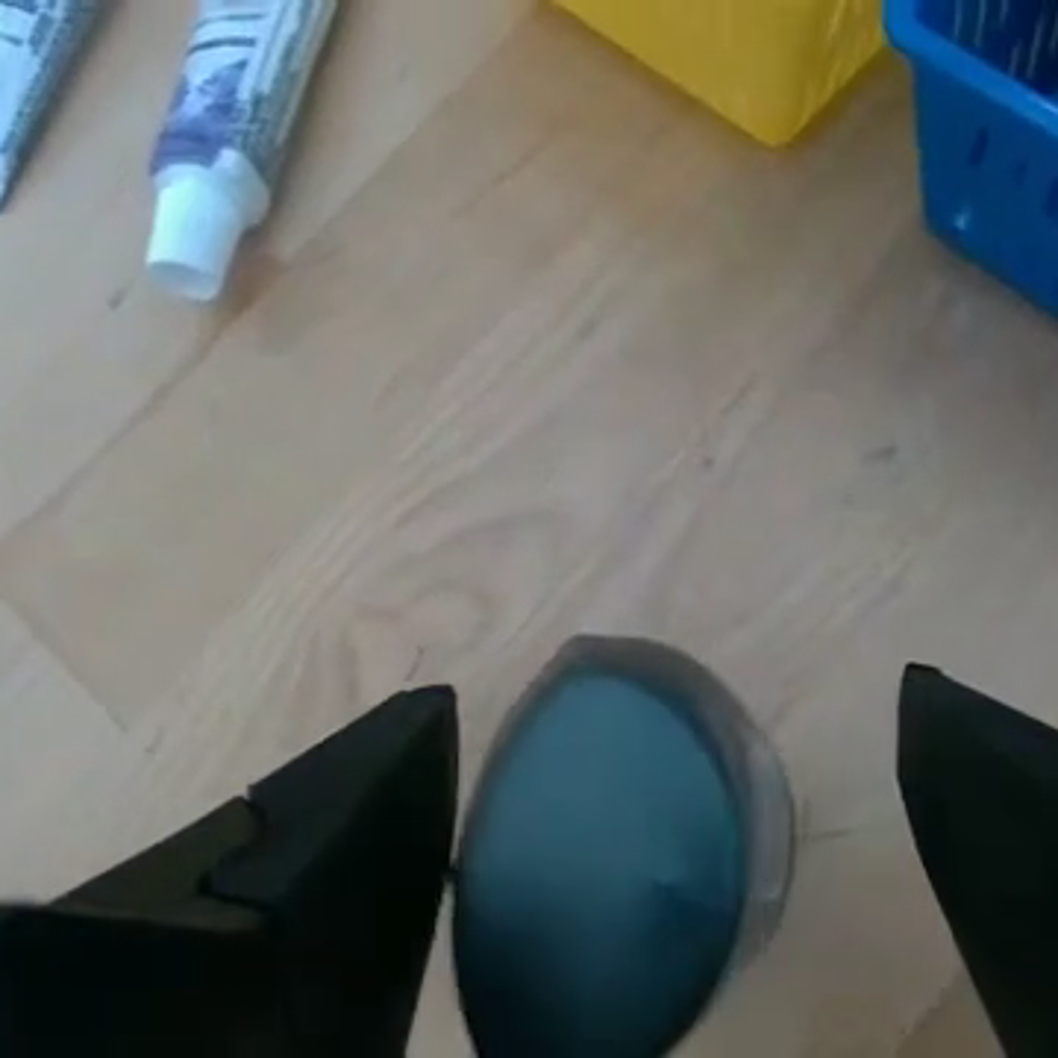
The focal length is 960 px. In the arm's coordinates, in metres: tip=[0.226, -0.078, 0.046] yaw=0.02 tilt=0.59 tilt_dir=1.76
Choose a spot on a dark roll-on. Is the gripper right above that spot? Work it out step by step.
Dark roll-on: pixel (606, 853)
Spot straight below the gripper: (671, 704)
Error right in the picture ≈ -0.005 m
Error up in the picture ≈ -0.014 m
Picture right, in the arm's axes = (cos(yaw), sin(yaw)) = (cos(0.02), sin(0.02)) = (1.000, 0.020)
Picture up, in the arm's axes = (-sin(yaw), cos(yaw)) = (-0.020, 1.000)
Move = error right × picture right + error up × picture up = -0.005 × (1.000, 0.020) + (-0.014) × (-0.020, 1.000) = (-0.005, -0.014) m
Target = tip + move = (0.226, -0.078) + (-0.005, -0.014) = (0.221, -0.092) m
Length of the move = √((-0.005)² + (-0.014)²) = 0.015 m
Lined up (within 0.02 m)? 0.015 < 0.02, so yes
